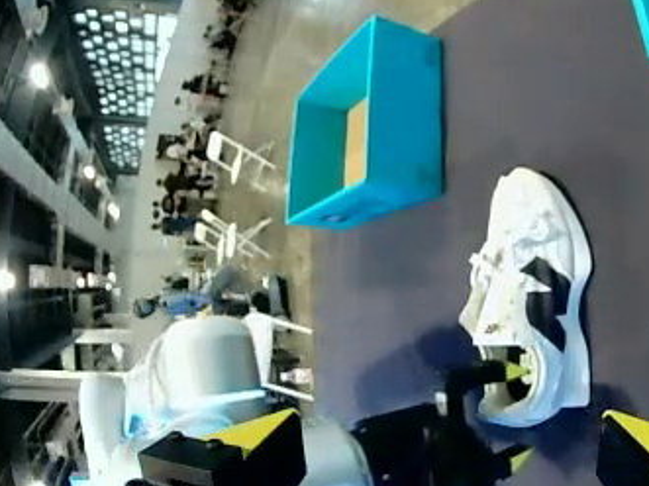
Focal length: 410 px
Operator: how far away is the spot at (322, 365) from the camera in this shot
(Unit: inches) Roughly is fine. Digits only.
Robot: 42
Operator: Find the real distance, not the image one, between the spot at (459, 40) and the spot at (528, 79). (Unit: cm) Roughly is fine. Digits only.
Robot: 19
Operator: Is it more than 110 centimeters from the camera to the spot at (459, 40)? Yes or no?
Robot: No.
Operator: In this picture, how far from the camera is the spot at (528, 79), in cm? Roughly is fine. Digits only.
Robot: 47
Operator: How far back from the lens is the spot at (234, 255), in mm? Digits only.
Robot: 4692
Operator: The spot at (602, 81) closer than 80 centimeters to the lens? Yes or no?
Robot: Yes.
